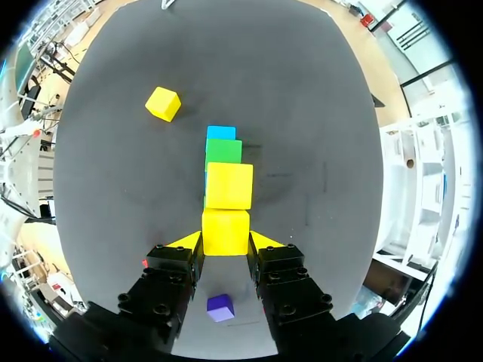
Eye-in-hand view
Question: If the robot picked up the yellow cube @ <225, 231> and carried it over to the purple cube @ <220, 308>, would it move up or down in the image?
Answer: down

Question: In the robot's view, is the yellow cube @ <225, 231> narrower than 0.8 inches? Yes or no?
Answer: no

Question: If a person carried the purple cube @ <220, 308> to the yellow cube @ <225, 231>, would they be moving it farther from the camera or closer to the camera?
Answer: closer

